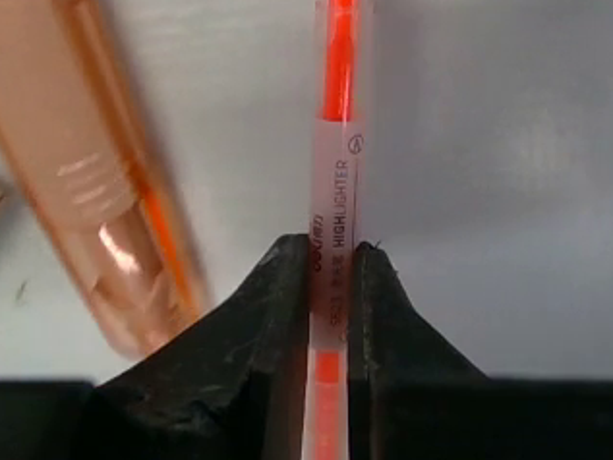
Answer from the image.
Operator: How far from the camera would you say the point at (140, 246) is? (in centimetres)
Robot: 15.8 centimetres
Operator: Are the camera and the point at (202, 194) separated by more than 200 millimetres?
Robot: no
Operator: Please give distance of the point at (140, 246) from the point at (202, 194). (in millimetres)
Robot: 17 millimetres
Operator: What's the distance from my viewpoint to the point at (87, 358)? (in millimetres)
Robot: 181 millimetres
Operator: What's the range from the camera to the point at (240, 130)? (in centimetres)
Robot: 15.7 centimetres
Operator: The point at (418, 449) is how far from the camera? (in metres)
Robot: 0.032 metres
